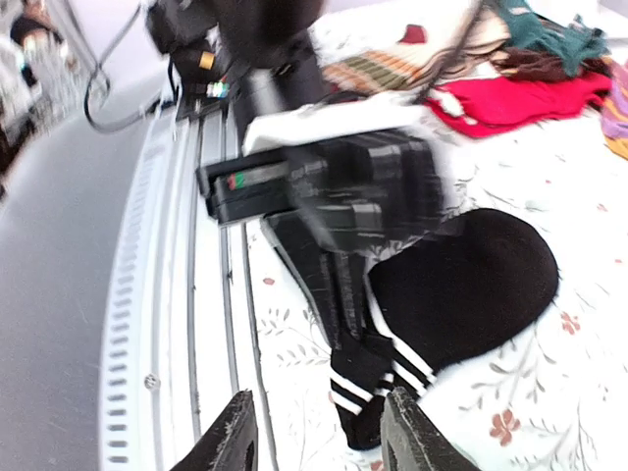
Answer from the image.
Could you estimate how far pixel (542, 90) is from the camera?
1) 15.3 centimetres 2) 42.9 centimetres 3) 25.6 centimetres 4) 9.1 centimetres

3)

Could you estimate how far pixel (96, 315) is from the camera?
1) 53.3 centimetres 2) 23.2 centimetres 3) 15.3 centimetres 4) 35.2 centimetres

2)

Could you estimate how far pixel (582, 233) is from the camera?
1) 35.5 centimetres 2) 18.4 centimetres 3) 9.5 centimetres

2)

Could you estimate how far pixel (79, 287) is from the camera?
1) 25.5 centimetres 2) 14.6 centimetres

1)

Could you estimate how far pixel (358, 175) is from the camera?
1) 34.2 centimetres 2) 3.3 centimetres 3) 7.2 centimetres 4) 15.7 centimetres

3)

